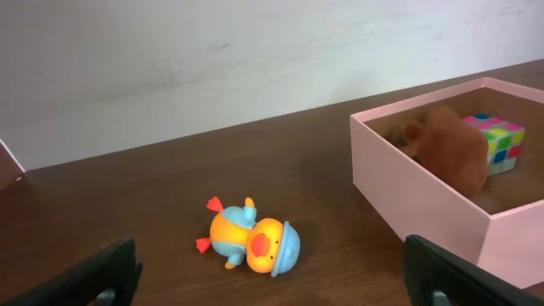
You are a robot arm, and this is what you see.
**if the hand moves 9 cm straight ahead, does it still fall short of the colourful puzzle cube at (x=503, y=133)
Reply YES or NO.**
YES

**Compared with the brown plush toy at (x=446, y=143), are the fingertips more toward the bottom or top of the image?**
Bottom

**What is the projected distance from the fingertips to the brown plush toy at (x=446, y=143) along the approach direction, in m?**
0.186 m

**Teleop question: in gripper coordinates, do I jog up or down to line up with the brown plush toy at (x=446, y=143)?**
Down

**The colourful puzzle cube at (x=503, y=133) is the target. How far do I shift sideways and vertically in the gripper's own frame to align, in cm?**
Right by 26.0 cm, down by 4.2 cm

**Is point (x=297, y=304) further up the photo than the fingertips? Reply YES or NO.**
NO

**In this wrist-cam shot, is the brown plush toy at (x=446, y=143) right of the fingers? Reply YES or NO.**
YES

